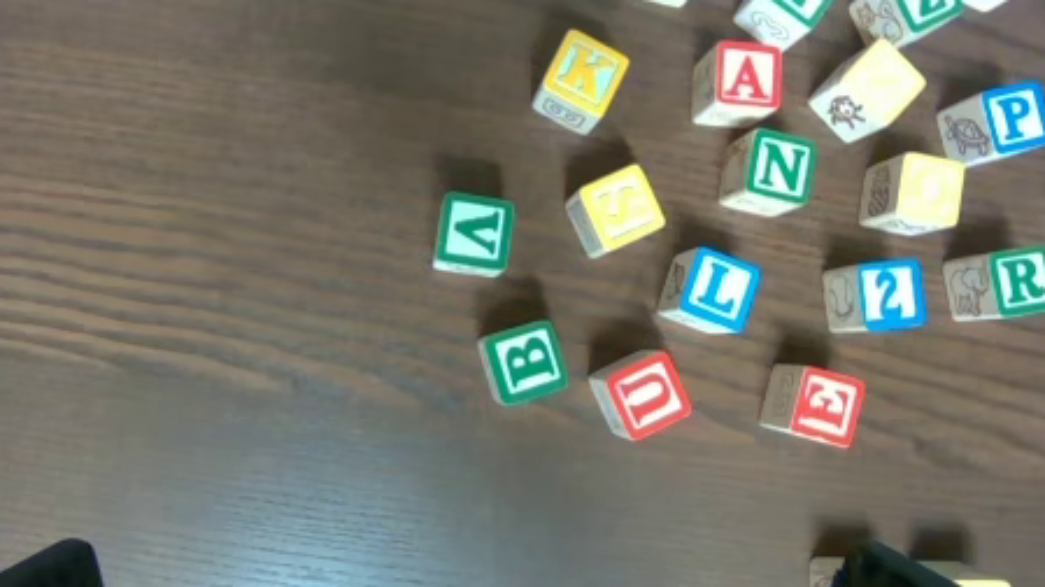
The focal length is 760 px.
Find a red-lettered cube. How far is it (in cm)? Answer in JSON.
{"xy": [638, 385], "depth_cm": 32.4}
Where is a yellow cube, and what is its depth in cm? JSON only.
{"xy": [613, 210], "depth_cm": 32.7}
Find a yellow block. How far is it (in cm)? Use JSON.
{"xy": [583, 80], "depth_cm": 32.9}
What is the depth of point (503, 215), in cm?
32.2
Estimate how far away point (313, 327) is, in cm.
34.4
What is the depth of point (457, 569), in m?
0.34
